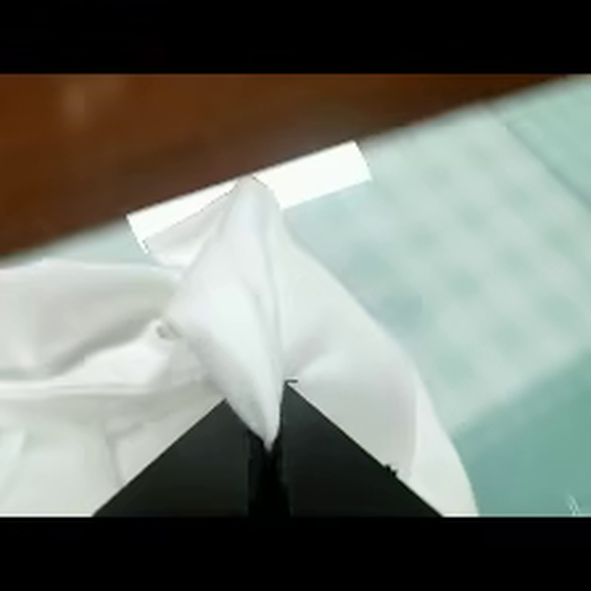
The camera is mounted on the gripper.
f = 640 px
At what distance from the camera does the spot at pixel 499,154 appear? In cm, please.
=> It's about 82.3 cm away.
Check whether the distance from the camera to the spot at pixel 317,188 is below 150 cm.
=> Yes
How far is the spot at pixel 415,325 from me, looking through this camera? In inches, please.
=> Its depth is about 26.0 in.
